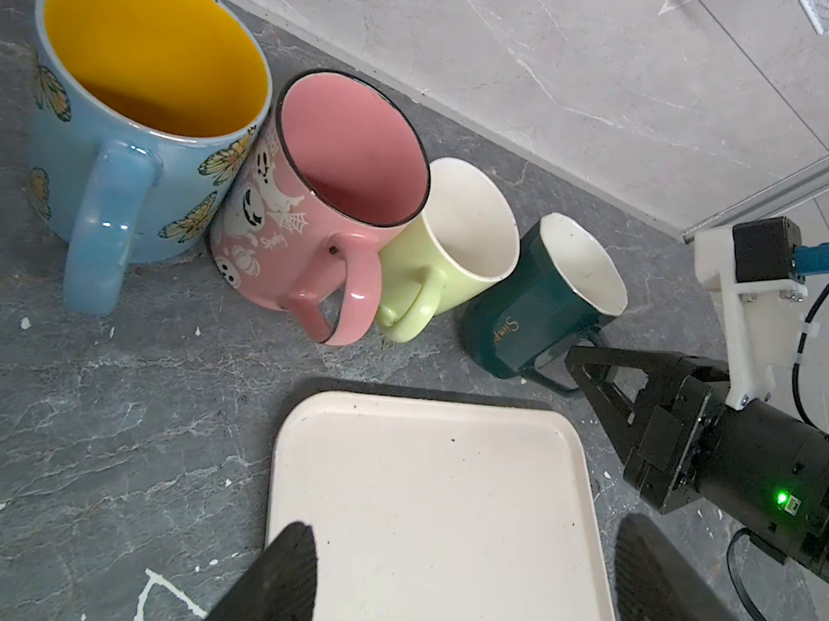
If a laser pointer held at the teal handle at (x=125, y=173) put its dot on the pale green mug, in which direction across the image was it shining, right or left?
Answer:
right
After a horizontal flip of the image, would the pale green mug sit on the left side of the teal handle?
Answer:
yes
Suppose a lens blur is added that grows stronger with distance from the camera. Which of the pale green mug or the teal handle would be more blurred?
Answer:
the pale green mug
